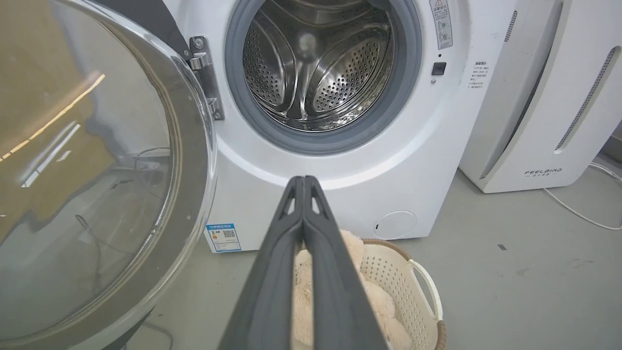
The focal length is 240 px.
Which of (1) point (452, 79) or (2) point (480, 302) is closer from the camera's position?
(1) point (452, 79)

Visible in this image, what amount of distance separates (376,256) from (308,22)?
0.662 meters

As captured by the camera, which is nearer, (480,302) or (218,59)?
(218,59)

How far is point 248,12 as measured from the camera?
0.357m

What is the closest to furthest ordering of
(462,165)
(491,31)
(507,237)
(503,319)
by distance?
1. (491,31)
2. (503,319)
3. (507,237)
4. (462,165)

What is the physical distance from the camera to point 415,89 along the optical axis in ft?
1.445

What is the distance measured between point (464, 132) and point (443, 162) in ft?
0.249

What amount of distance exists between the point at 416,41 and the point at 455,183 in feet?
2.266

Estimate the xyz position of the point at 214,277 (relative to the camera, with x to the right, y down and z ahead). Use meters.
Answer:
(-0.249, 0.290, 0.626)

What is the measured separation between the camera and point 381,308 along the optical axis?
0.436 meters

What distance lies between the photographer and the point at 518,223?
727mm

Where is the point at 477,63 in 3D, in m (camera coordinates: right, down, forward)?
(0.294, -0.182, 0.397)

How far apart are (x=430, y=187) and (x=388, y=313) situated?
293 millimetres

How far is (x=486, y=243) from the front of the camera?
67.8cm

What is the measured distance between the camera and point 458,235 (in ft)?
2.309

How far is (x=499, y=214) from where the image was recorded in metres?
0.764

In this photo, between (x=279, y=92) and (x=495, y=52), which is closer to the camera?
(x=495, y=52)

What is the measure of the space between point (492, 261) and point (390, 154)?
448 mm

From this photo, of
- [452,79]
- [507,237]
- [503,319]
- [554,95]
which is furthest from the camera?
[507,237]

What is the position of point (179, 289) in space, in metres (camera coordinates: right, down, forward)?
(-0.331, 0.311, 0.601)

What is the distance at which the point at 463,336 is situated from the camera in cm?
48.4

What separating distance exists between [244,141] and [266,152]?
50mm

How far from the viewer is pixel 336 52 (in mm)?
746
